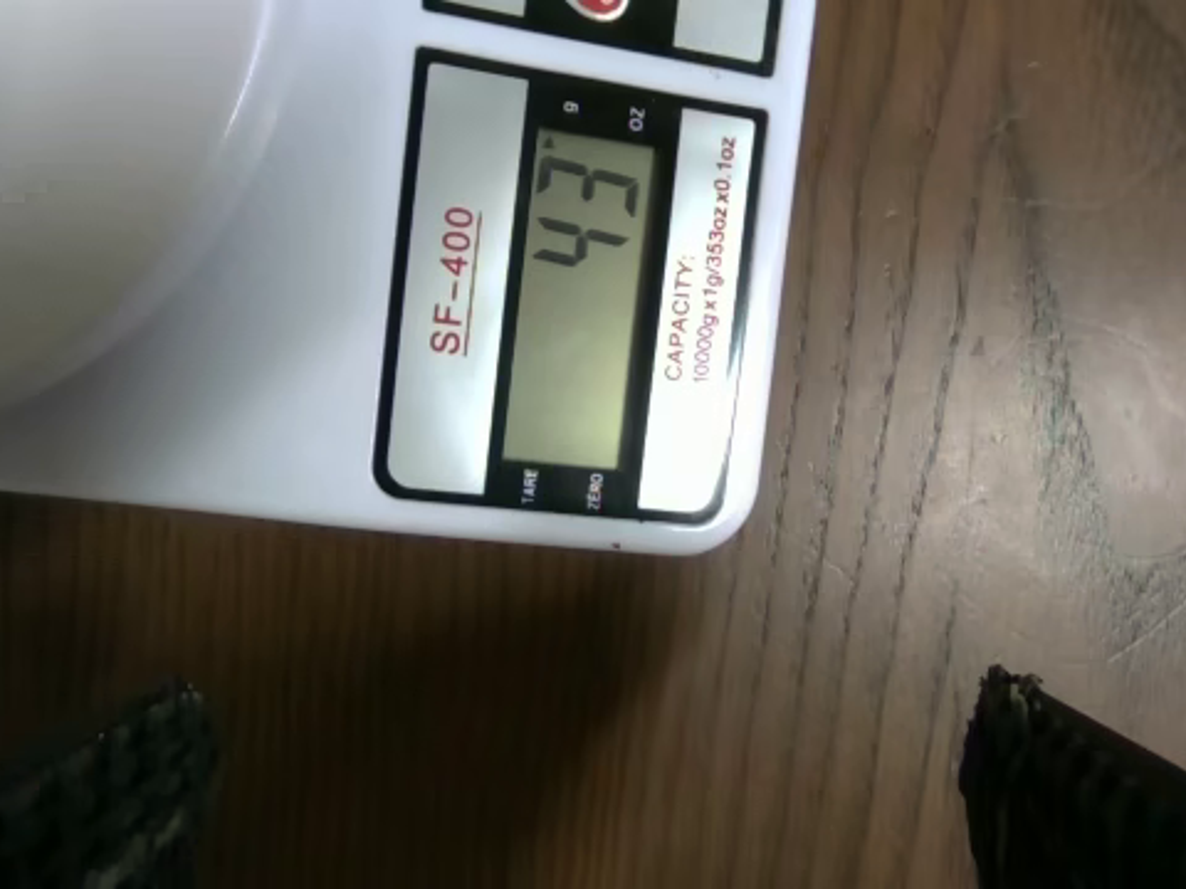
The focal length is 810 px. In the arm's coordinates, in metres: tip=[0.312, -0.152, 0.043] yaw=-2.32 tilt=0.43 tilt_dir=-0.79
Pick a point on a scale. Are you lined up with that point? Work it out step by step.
Scale: pixel (426, 206)
Going straight down, the gripper lands at: (586, 621)
Error right in the image ≈ -0.026 m
Error up in the image ≈ 0.070 m
Image right, in the arm's axes = (cos(yaw), sin(yaw)) = (cos(-2.32), sin(-2.32)) = (-0.681, -0.732)
Image up, in the arm's axes = (-sin(yaw), cos(yaw)) = (0.732, -0.681)
Move = error right · image right + error up · image up = -0.026 · (-0.681, -0.732) + 0.070 · (0.732, -0.681) = (0.069, -0.029) m
Goal = tip + move = (0.312, -0.152) + (0.069, -0.029) = (0.381, -0.181) m
Distance to move = √(0.069² + (-0.029)²) = 0.075 m
Lined up (within 0.02 m)? 0.075 ≥ 0.02, so no
